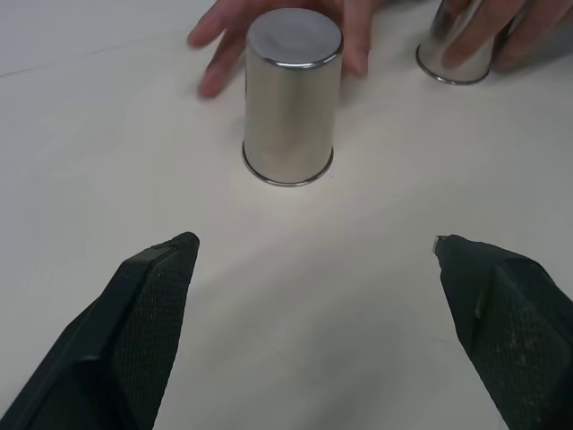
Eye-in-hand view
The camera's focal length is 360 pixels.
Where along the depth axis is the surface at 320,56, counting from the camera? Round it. About 17 centimetres.
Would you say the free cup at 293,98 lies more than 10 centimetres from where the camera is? Yes.
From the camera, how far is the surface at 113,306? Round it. Maybe 6 centimetres.
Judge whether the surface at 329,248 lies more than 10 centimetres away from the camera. Yes.
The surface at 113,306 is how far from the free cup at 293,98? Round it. I'd say 15 centimetres.
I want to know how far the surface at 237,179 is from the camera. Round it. 22 centimetres or so.
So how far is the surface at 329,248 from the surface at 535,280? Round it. Looks like 13 centimetres.
